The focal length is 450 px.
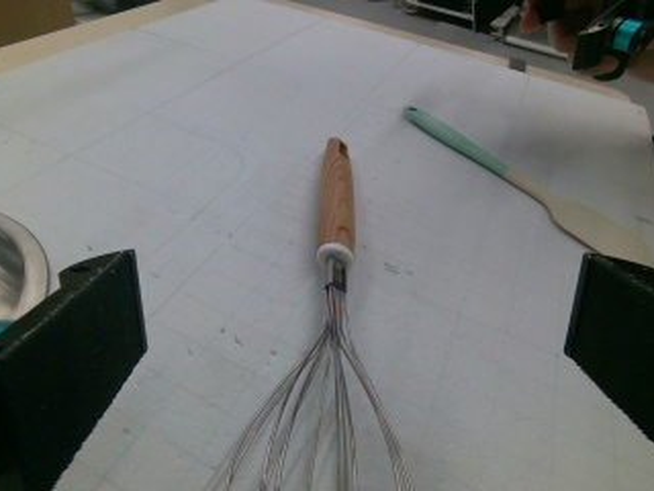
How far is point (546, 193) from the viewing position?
31.4cm

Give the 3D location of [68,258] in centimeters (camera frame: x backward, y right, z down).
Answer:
(-21.4, -12.8, 0.7)

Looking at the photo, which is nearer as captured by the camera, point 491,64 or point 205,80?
point 205,80

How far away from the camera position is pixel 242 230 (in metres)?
0.25

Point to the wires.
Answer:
[338, 408]

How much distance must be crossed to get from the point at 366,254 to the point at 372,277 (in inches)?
0.65

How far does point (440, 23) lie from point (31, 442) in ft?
10.22

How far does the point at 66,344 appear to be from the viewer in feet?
0.22

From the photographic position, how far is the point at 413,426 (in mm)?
178

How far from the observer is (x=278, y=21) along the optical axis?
0.52 m

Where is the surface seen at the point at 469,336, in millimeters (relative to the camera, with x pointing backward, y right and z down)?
(-216, 68, 44)

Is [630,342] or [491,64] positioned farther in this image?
[491,64]

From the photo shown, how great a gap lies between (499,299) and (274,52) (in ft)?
1.11

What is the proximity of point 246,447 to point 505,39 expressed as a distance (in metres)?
3.02

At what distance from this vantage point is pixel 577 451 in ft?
0.59

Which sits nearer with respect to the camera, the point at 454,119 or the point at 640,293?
the point at 640,293

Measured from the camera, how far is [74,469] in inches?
5.79

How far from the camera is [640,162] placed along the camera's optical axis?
0.38 meters
